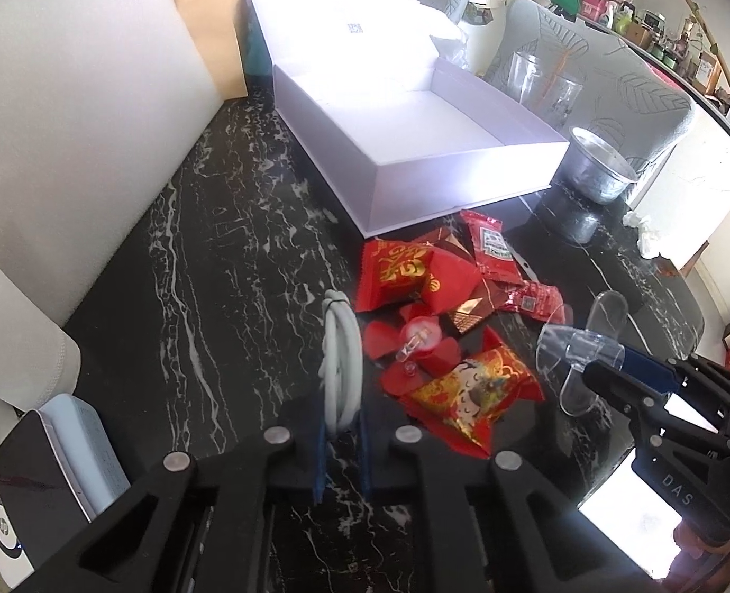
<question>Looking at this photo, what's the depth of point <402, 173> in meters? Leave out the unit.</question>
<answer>0.186</answer>
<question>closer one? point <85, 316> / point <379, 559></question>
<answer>point <379, 559></answer>
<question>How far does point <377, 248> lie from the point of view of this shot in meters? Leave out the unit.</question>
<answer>0.197</answer>
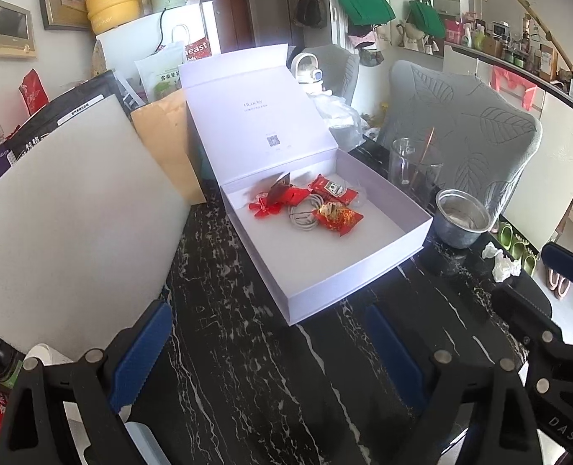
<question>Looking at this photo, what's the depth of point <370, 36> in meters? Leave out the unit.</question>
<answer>1.496</answer>
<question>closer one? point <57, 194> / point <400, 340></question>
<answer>point <400, 340></answer>
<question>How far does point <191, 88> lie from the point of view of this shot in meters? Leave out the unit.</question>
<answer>0.408</answer>
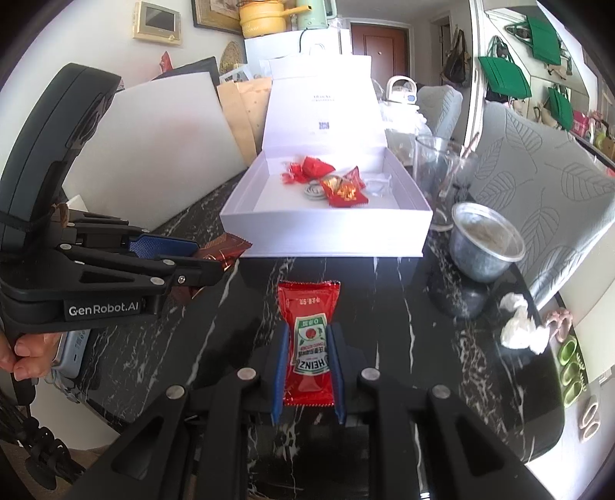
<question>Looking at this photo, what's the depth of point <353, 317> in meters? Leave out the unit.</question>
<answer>0.204</answer>
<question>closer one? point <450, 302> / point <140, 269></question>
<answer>point <140, 269></answer>
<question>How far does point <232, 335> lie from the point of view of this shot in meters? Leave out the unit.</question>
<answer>0.199</answer>
